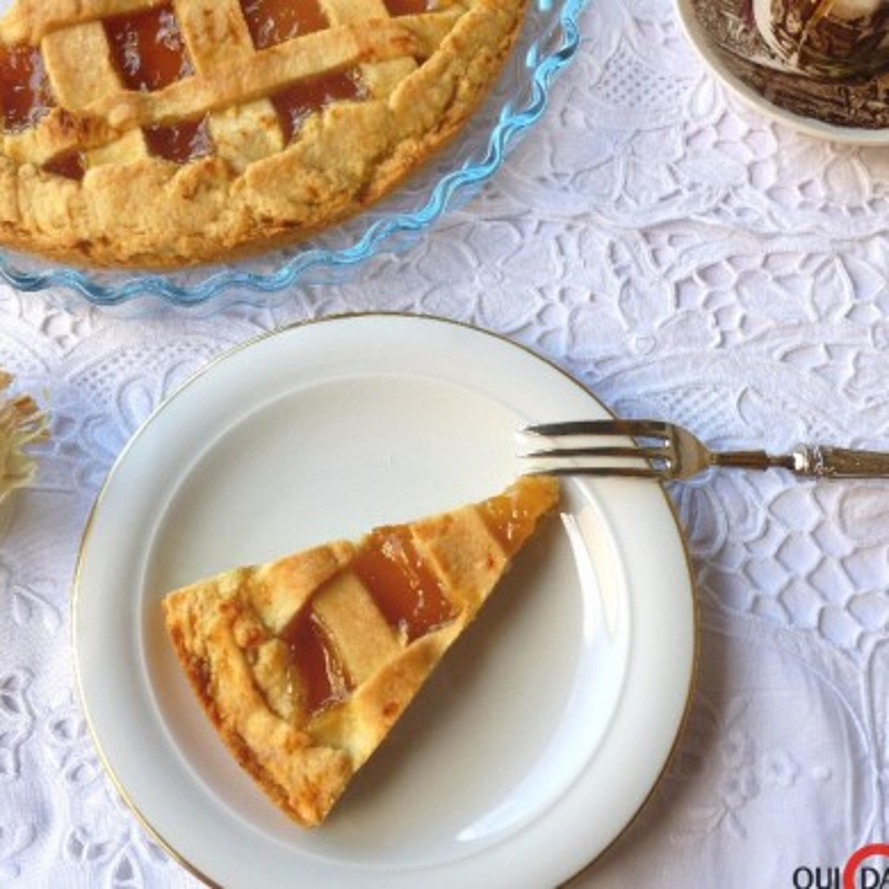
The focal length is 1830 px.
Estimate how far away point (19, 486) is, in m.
0.557
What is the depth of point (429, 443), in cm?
57.6
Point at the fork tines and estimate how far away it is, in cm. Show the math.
Location: (600, 452)
Edge pixels: (518, 454), (669, 450)
Size in pixels = √((669 − 518)² + (454 − 450)²) = 151 px
Actual size ≈ 4.6 cm
Distance = focal length × actual size ÷ size in pixels = 1830 × 4.6 ÷ 151 = 55.7 cm
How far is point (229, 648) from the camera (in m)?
0.543
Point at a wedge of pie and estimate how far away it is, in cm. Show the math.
Location: (343, 641)
Edge pixels: (219, 732), (552, 482)
Size in pixels = √((552 − 219)² + (732 − 482)²) = 416 px
Actual size ≈ 12.5 cm
Distance = focal length × actual size ÷ size in pixels = 1830 × 12.5 ÷ 416 = 55.0 cm
